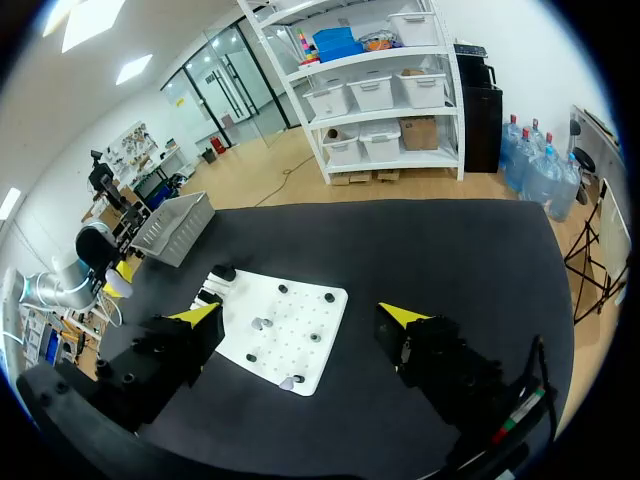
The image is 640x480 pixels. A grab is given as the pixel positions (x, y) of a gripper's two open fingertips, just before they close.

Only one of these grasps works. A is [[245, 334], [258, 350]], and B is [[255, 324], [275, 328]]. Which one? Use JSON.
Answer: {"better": "B", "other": "misses"}

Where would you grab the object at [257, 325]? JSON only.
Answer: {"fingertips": [[264, 339], [266, 315]]}

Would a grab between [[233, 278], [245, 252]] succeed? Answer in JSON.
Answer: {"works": false, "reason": "finger_hits_object"}

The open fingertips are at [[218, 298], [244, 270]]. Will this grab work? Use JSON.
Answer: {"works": false, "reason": "slips"}

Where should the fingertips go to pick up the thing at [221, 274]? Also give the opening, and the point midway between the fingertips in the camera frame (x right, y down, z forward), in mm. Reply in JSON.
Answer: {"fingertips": [[215, 290], [239, 261]], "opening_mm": 75, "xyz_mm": [-156, 84, 390]}

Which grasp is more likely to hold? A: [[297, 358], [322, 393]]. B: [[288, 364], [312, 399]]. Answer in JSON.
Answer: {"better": "B", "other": "slips"}

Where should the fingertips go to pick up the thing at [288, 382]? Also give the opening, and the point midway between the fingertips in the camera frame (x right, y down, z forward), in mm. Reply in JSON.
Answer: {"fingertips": [[287, 375], [307, 392]], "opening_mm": 35, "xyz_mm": [-12, 186, 212]}

